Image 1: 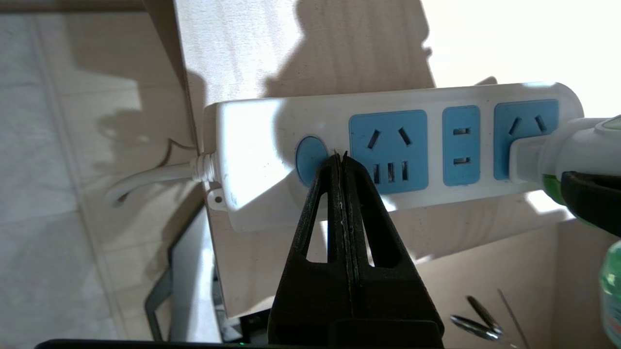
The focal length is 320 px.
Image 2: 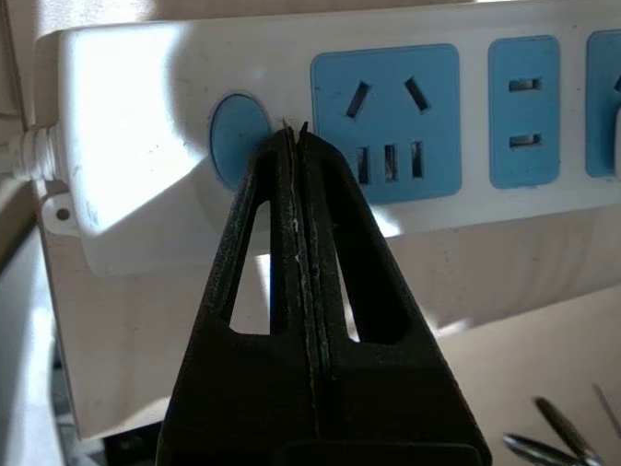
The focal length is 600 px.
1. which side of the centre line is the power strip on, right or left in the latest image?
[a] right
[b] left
[a] right
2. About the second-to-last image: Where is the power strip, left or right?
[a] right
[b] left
[a] right
